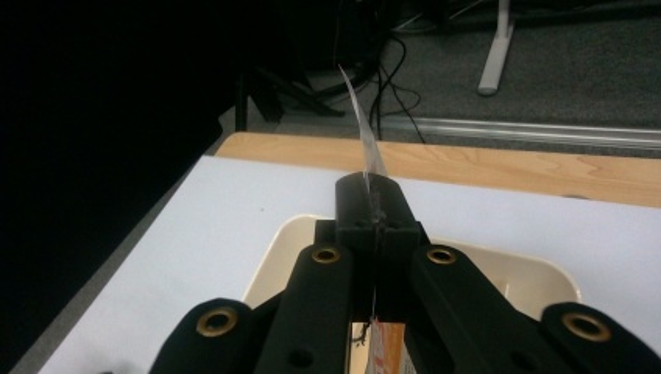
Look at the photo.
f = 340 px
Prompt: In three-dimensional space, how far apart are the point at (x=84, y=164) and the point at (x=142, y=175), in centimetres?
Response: Estimated: 17.8 centimetres.

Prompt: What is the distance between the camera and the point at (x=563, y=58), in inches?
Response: It's roughly 54.3 inches from the lens.

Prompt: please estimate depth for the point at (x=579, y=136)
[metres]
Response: Roughly 1.107 metres.

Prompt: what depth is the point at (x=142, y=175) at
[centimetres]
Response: Close to 109.0 centimetres.

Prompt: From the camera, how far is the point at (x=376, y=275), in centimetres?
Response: That's 8.3 centimetres.

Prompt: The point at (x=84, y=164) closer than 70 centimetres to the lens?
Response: No.

